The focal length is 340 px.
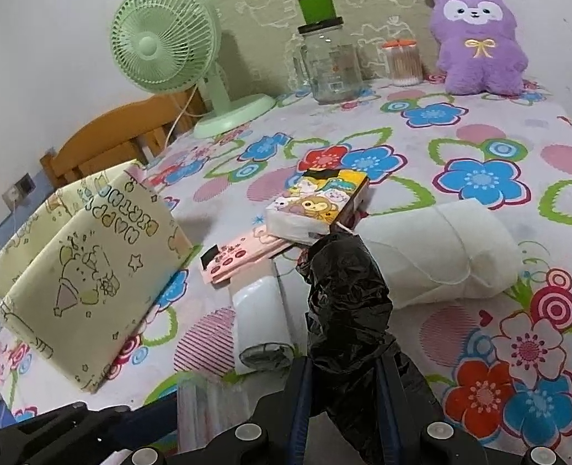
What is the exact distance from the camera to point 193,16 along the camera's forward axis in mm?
440

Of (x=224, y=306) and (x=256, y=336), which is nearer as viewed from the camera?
(x=256, y=336)

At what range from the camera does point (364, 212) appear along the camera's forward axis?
0.824ft

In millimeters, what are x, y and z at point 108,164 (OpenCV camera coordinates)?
(-609, -247, 1033)

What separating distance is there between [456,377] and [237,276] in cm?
15.4

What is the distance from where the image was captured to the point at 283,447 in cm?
6.9

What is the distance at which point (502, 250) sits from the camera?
14.7cm

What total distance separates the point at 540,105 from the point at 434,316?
0.376 m

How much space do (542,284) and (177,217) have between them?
34.7cm

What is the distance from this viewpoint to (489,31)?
0.358 metres

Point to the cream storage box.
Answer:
(91, 284)

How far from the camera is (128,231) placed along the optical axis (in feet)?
0.773

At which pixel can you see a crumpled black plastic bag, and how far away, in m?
(348,300), 0.115 m

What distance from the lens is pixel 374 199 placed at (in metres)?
0.263

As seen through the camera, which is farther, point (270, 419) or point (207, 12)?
point (207, 12)

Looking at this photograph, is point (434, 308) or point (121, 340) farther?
point (121, 340)

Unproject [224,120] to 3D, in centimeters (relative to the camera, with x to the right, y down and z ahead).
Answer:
(-11.8, -20.7, 60.0)

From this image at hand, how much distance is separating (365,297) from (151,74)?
0.565 metres

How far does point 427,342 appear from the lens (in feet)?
0.494
